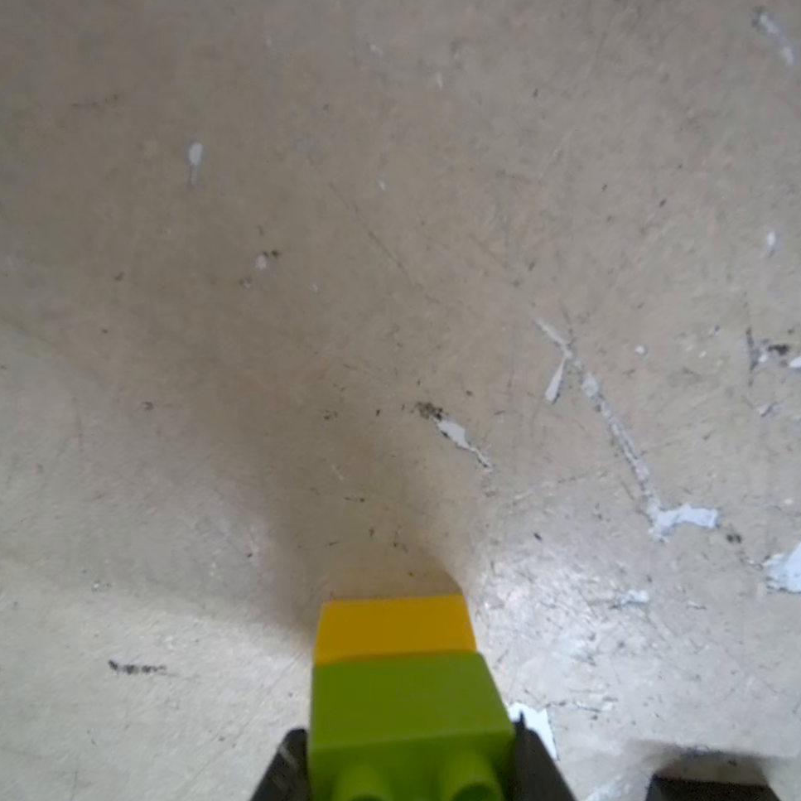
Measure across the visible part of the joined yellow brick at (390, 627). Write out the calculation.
True size ≈ 3.1 cm
Edge pixels: (318, 633), (470, 621)
Size in the image = √((470 − 318)² + (633 − 621)²) = 152 px
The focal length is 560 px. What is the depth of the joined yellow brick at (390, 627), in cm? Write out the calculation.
Depth = focal length × true size / size in the image = 560 × 3.1 / 152 = 11.4 cm
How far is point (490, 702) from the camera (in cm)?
9.1
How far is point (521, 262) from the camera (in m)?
0.108
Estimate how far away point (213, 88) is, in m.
0.098
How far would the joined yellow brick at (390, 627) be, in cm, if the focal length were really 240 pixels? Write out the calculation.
Depth = focal length × true size / size in the image = 240 × 3.1 / 152 = 4.9 cm
